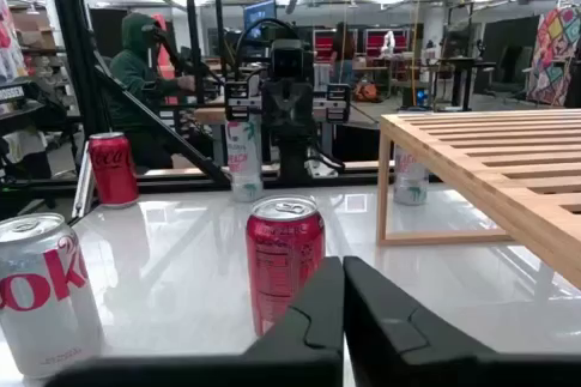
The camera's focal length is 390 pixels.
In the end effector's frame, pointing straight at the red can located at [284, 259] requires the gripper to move down.
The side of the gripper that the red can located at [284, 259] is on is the left.
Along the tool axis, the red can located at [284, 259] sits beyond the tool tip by 5.5 inches.
